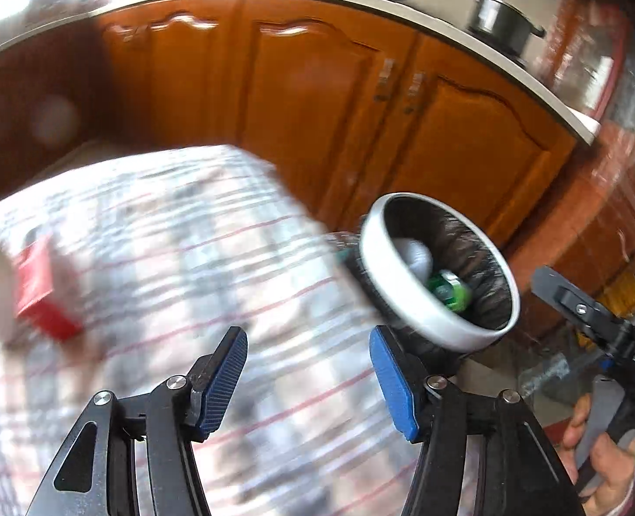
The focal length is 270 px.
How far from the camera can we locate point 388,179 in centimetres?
67.5

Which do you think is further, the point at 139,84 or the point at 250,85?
the point at 139,84

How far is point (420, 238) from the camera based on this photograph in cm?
36.1

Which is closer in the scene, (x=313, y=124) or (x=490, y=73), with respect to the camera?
(x=490, y=73)

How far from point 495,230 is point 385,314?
0.603 m

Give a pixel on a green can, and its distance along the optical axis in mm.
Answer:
(447, 288), 307 mm

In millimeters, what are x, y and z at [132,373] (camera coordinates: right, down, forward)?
(-120, 75, 133)

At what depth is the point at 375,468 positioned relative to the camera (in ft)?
0.422

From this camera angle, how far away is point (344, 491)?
117 millimetres

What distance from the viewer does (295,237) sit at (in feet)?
0.780

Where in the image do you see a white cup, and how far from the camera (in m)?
[414, 255], 0.273 m

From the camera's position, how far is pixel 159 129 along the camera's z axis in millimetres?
811

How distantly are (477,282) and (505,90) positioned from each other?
1.504ft

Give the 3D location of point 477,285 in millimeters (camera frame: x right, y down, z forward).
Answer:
(219, 36, 318)

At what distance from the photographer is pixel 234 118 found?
70.2cm

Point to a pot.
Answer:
(499, 20)

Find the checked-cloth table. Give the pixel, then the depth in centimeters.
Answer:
[166, 247], 20.3 centimeters

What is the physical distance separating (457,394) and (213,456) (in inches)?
5.32

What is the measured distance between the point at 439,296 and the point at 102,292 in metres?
0.361

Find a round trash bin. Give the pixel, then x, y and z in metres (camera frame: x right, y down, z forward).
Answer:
(377,260), at (0.054, 0.002, 0.236)

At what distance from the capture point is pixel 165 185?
243mm

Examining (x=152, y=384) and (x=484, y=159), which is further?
(x=484, y=159)
